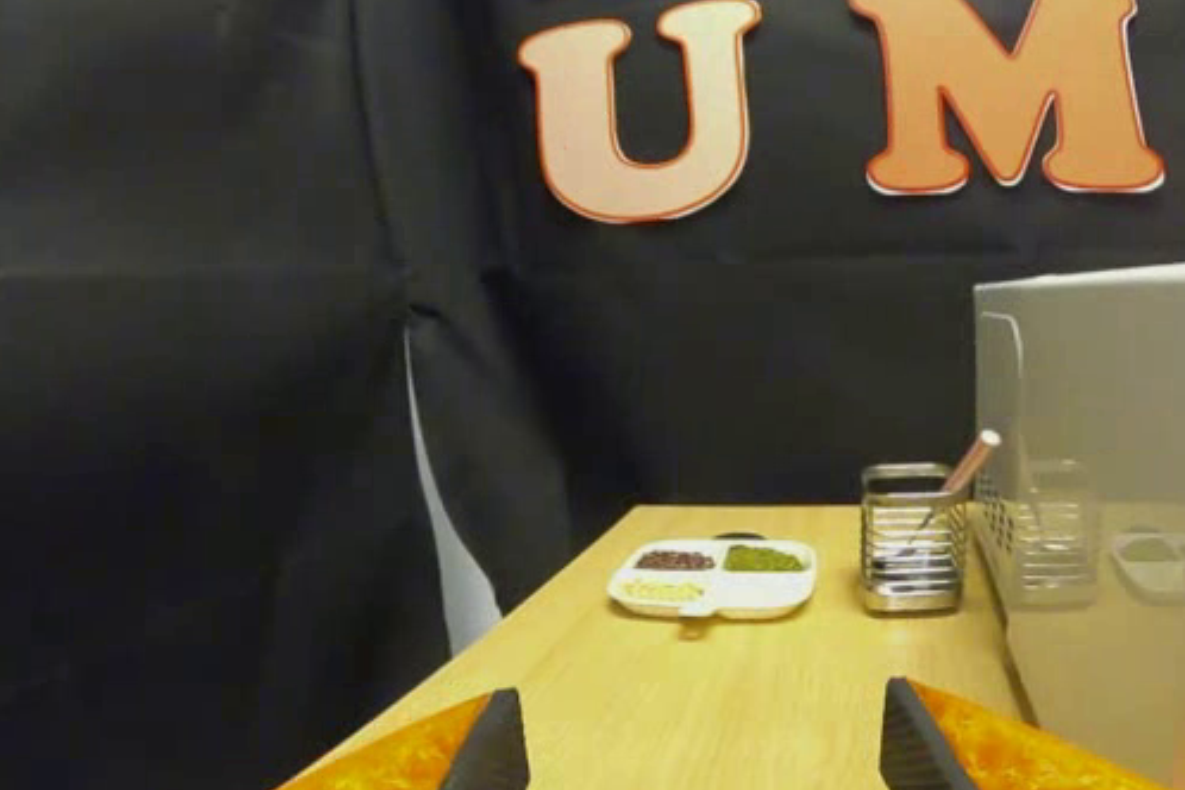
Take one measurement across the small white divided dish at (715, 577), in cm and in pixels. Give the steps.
Actual size ≈ 16.3 cm
Opposite edges: (615, 574), (817, 580)
Size in pixels = sqrt((817 - 615)^2 + (580 - 574)^2) = 202 px
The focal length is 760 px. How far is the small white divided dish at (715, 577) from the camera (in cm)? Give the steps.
Depth = focal length * actual size / size in pixels = 760 * 16.3 / 202 = 61.3 cm
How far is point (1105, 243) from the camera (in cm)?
78.6
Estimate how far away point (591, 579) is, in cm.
62.7
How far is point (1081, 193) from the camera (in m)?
0.79
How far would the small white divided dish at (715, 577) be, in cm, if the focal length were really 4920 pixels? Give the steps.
Depth = focal length * actual size / size in pixels = 4920 * 16.3 / 202 = 397.0 cm
